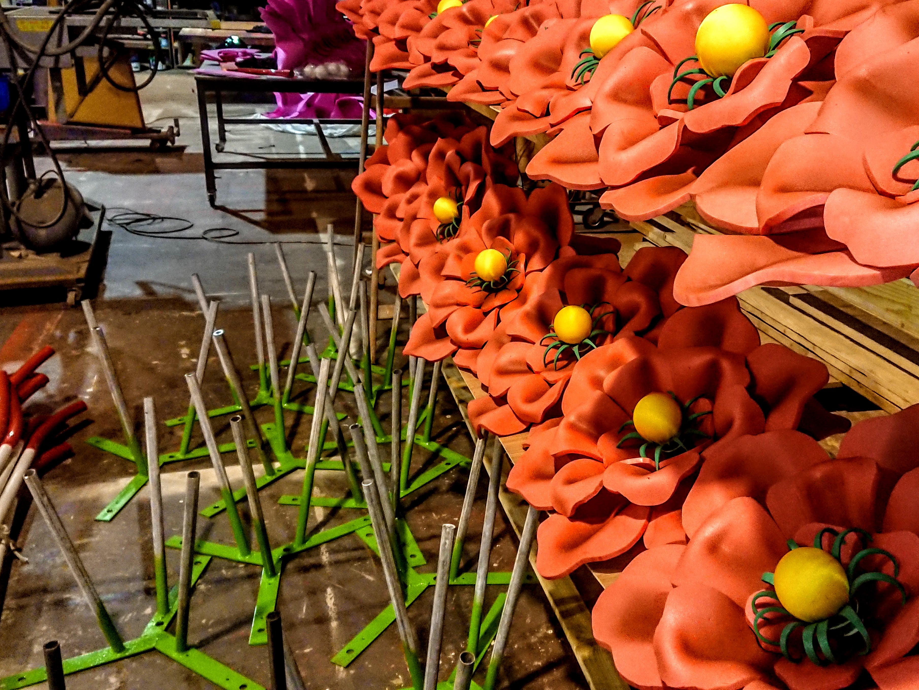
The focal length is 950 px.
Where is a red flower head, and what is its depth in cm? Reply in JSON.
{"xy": [728, 81], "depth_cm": 115.4}
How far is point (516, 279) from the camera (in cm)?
192.1
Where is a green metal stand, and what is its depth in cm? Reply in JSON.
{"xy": [415, 592], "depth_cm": 241.8}
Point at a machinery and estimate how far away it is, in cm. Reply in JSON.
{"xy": [3, 124], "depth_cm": 429.2}
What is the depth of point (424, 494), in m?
2.848
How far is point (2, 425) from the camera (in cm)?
290.9
